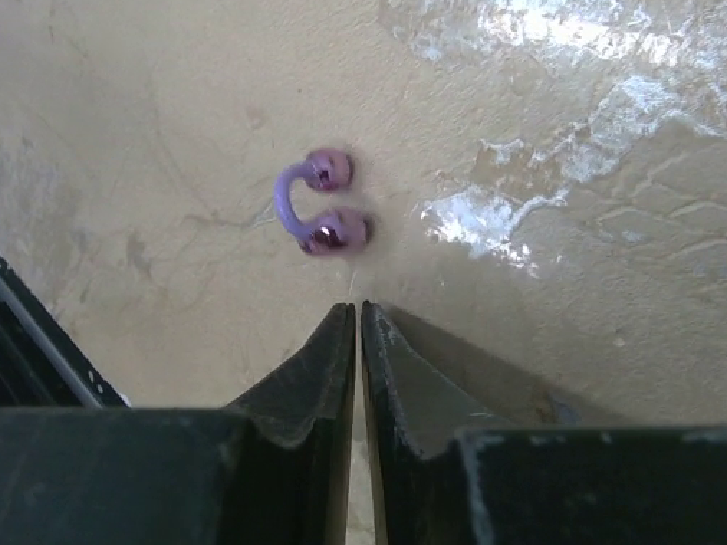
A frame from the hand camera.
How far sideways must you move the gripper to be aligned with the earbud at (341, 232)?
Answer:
Left: 0.2 inches.
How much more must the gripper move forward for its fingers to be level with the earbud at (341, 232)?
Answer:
0.7 inches.
